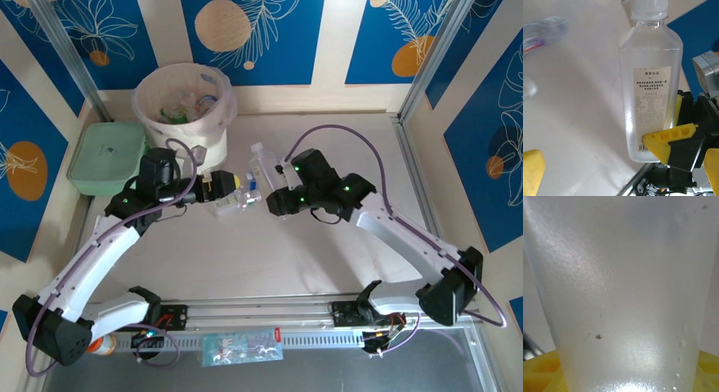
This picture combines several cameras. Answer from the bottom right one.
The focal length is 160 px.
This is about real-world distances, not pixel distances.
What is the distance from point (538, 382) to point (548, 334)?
0.358 m

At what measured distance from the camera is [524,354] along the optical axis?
396mm

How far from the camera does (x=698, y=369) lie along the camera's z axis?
0.203ft

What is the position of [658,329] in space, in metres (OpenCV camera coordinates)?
(0.014, 0.013, 0.058)

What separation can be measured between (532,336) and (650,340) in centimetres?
41.9

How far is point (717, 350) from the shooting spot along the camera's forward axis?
25.1cm

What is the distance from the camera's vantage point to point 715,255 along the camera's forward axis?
275mm

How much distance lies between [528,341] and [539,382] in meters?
0.406

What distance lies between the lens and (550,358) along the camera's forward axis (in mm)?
73

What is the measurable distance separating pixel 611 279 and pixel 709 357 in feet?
0.191

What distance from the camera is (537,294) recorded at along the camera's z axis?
0.418m

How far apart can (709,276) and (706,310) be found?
0.197 feet

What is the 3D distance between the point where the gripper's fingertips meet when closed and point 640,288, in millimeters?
52

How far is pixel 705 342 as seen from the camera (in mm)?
260

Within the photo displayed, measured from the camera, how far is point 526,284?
439mm

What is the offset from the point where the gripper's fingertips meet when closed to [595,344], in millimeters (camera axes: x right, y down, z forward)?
(-15, -16, -39)

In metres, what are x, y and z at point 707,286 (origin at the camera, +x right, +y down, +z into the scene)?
(0.150, -0.012, 0.269)

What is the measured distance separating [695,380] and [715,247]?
0.934 feet

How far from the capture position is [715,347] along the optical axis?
0.253 meters

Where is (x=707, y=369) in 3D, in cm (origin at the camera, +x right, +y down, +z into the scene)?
(3.9, 3.4, 7.0)
